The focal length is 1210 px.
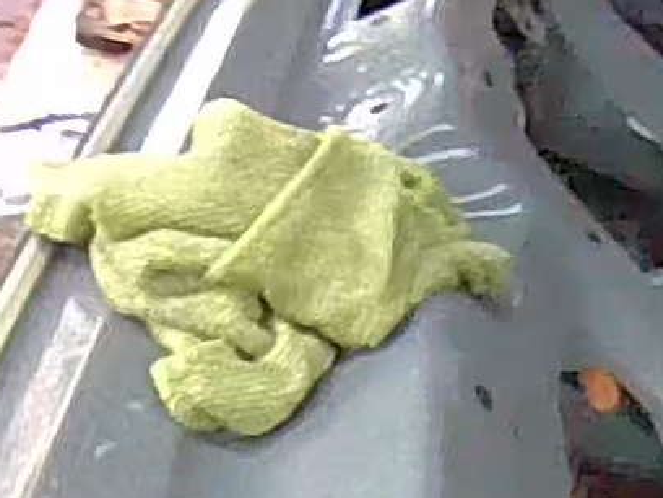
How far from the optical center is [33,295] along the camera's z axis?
0.37 m

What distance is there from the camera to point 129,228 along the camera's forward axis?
1.132ft

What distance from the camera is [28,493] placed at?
29.2 cm

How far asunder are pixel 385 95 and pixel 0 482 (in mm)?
265

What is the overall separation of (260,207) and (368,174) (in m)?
0.04

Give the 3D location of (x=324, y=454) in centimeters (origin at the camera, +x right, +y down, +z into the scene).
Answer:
(-0.2, 5.4, 32.0)

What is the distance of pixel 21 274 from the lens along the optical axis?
37.9cm

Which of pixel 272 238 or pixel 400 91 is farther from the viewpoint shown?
pixel 400 91

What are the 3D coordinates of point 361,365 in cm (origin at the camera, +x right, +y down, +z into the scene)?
(0.8, 3.3, 34.3)

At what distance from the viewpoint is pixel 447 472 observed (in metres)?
0.31

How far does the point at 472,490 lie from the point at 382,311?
0.06 metres

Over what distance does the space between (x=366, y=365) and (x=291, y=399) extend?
0.96 inches

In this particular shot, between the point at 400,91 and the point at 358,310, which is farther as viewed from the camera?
the point at 400,91

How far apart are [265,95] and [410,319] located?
17.2 centimetres

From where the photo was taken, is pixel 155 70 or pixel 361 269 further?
pixel 155 70

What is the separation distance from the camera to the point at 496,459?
1.074 ft

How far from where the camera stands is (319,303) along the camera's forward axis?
342mm

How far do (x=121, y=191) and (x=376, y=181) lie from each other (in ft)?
0.26

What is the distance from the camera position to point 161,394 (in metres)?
0.32

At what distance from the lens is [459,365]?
0.34 m

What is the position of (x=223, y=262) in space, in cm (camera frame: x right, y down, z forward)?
(-3.0, 0.4, 33.7)
